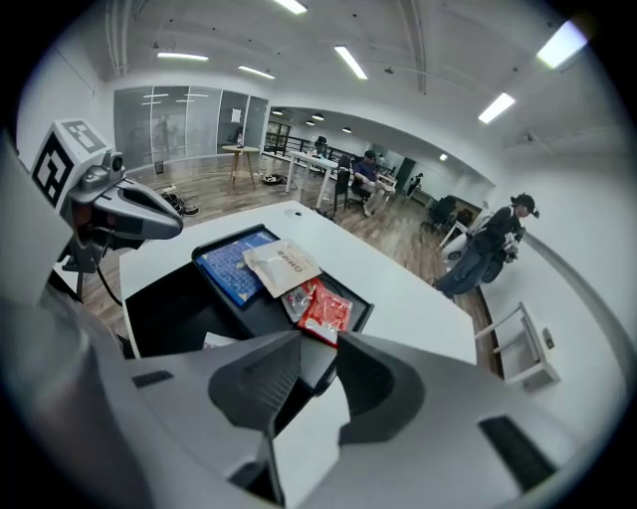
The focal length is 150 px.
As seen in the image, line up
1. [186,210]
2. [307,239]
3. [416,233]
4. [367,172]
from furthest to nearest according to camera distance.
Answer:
1. [416,233]
2. [367,172]
3. [186,210]
4. [307,239]

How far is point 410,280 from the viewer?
40.0cm

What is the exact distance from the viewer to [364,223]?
8.455 feet

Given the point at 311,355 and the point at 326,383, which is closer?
the point at 326,383

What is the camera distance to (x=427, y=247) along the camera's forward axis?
2.71m

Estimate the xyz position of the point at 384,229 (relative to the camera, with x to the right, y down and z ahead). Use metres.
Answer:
(1.208, -0.537, 2.651)

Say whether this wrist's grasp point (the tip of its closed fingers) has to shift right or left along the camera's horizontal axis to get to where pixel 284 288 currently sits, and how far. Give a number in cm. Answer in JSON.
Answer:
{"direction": "left", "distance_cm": 3.3}

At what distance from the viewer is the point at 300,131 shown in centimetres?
427.4

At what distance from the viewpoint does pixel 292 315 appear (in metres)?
0.16

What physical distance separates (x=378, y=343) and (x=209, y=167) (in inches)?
178.34

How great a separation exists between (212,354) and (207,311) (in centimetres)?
18.1

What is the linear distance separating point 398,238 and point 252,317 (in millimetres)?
2876

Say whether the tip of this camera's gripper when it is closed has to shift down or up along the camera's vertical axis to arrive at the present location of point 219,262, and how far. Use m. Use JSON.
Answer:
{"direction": "up", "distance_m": 0.046}

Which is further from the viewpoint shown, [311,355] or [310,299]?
[310,299]

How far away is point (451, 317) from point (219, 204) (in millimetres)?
2497

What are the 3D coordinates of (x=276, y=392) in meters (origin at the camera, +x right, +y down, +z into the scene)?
(-0.027, 0.084, 0.073)

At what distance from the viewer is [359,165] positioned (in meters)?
2.52

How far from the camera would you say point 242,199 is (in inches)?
81.60

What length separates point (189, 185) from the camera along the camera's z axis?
202.8 cm

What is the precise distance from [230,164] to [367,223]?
12.468 ft

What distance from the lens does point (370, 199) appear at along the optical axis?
2.58 meters

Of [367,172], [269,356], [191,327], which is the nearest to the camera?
[269,356]

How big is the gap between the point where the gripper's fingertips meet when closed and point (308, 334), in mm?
61

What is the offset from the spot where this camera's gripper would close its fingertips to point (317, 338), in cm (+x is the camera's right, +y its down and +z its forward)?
(0.4, 3.7, 5.0)

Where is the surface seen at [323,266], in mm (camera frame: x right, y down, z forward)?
(9, 21, 349)

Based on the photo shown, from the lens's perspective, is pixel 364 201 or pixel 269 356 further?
pixel 364 201

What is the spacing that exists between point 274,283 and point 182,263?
24.0cm
